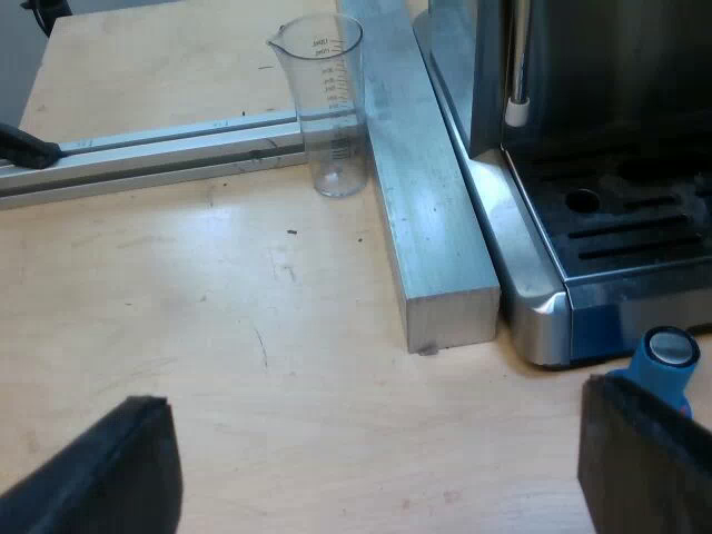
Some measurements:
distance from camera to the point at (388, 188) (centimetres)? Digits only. 40.9
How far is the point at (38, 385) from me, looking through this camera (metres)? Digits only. 0.397
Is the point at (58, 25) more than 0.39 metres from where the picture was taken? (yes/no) Yes.
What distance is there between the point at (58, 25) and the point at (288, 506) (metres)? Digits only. 0.568
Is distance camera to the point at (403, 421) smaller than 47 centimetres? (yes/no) Yes.
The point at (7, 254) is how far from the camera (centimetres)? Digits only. 47.0
